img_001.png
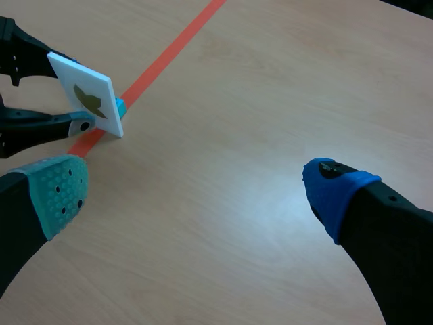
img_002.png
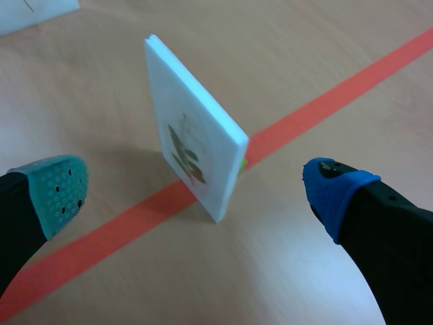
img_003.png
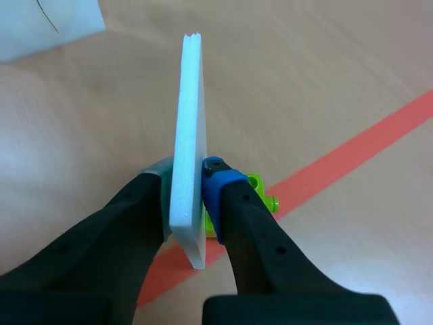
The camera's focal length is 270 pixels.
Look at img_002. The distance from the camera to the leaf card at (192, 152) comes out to 5.3 inches.
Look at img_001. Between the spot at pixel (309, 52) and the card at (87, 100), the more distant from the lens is the spot at pixel (309, 52).
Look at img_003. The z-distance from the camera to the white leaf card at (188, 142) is 3.6 inches.
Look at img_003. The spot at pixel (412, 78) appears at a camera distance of 10.0 inches.
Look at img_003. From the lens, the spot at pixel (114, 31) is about 10.4 inches away.
